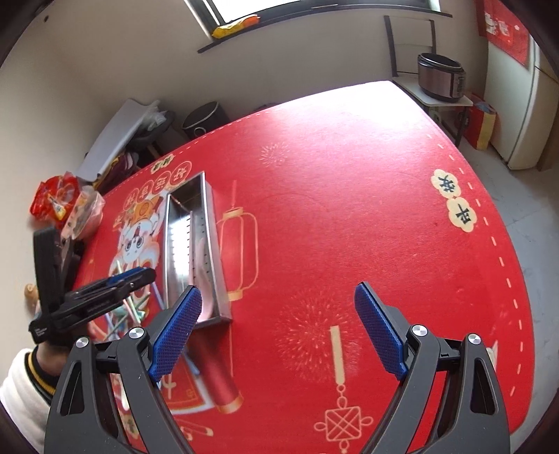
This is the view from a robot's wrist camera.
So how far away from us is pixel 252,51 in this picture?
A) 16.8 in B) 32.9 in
B
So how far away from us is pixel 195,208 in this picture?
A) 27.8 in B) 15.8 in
B
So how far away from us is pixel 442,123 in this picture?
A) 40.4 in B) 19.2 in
A
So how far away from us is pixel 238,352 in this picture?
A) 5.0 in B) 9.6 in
B
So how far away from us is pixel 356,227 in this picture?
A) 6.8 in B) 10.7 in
B
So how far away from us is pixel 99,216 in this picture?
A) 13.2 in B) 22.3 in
B
